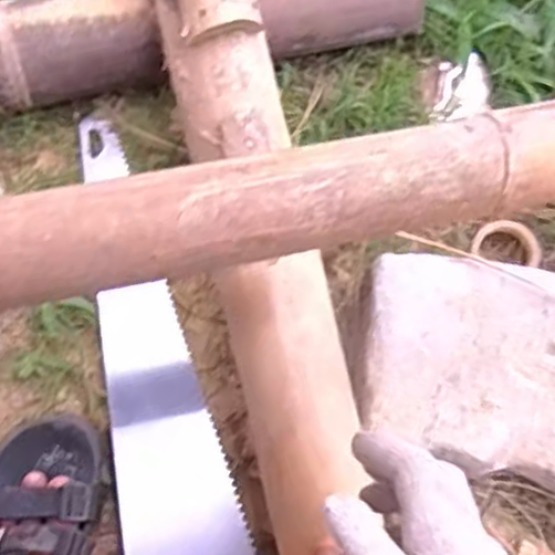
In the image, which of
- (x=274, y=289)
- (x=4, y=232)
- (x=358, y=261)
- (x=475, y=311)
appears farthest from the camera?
(x=358, y=261)

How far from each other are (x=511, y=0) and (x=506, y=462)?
47.8 centimetres

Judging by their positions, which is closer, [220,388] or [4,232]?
[4,232]

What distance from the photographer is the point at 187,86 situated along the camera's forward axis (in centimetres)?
64.7

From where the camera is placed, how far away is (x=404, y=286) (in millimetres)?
670

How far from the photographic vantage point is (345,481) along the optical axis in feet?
1.90

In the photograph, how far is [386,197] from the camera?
17.37 inches

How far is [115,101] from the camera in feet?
2.54

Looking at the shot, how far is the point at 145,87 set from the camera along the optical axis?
0.77 m

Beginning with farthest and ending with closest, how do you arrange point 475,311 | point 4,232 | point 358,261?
point 358,261, point 475,311, point 4,232

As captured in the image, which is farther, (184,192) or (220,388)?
(220,388)

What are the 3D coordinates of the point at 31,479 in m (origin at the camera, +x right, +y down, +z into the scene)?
(-0.213, 0.175, 0.664)

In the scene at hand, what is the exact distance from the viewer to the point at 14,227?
414mm

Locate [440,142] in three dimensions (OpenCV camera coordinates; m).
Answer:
(0.095, -0.079, 0.448)

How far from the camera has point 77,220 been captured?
1.369 feet

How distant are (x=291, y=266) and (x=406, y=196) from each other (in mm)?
187

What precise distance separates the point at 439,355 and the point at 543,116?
25.2 centimetres

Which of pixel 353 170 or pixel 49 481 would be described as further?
pixel 49 481

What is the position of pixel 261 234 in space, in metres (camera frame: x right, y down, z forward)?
(-0.009, -0.024, 0.434)

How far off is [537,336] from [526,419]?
0.07 m

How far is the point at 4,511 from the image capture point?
24.87 inches

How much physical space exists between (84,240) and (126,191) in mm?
36

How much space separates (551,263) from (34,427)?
51.4 centimetres
